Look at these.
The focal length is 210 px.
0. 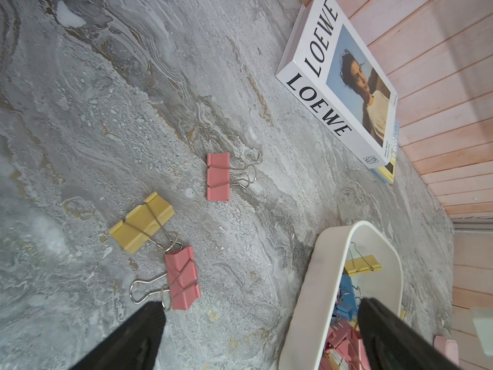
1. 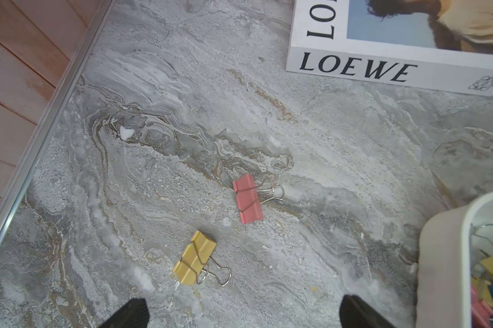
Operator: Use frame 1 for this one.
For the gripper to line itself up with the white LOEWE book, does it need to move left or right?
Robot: right
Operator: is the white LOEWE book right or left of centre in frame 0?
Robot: right
